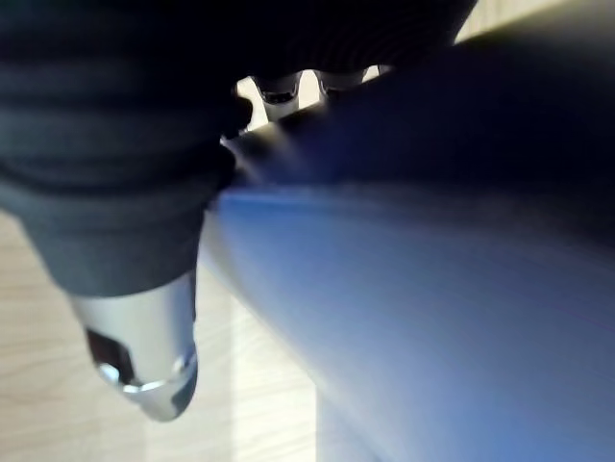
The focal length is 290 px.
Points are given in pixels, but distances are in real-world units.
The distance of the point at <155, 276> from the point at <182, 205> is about 0.8 in.
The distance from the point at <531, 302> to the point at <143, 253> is 2.8 in.
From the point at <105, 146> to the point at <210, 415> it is 13.5 in.
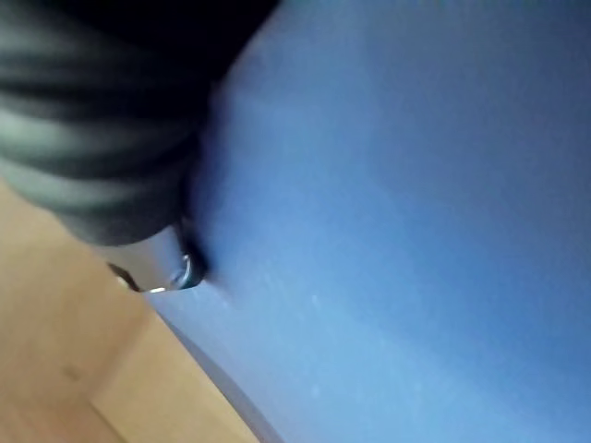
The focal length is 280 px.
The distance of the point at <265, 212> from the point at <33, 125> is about 2.4 in.
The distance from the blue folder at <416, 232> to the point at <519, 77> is 1.2 in.
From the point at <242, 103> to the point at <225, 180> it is 0.9 in.
